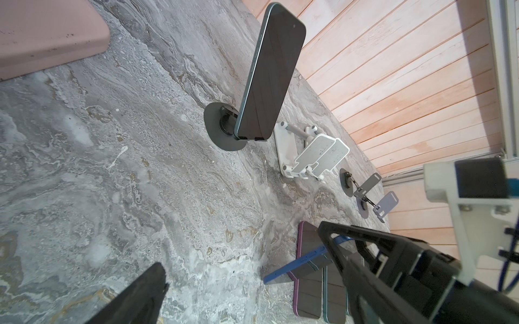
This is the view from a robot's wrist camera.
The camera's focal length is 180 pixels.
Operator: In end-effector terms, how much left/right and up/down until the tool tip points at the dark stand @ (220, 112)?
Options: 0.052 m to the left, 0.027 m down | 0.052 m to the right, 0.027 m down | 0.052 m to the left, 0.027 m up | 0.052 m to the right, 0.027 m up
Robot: 0.052 m to the left, 0.027 m up
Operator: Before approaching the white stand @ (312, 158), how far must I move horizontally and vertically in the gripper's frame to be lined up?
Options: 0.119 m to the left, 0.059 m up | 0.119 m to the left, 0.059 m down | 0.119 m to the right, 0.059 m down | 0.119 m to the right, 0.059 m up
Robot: 0.119 m to the right, 0.059 m down
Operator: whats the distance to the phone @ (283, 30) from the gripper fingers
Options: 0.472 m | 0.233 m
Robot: 0.233 m
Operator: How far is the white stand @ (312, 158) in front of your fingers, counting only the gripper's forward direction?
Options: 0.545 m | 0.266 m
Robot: 0.266 m
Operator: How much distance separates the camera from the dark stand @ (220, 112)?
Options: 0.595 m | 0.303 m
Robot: 0.303 m
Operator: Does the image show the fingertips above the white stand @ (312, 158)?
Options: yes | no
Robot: no
